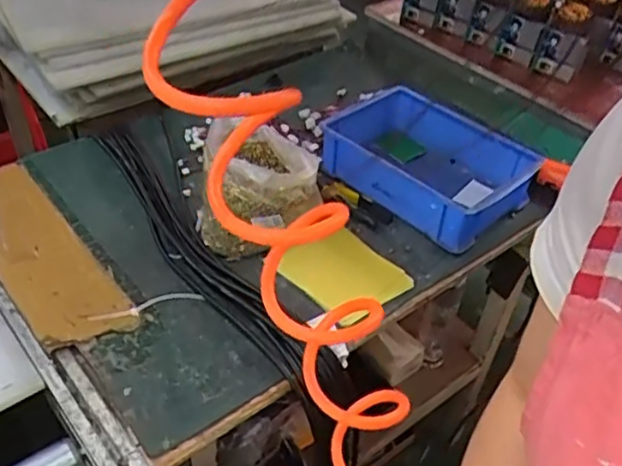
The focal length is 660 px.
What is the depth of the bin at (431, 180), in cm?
107.7
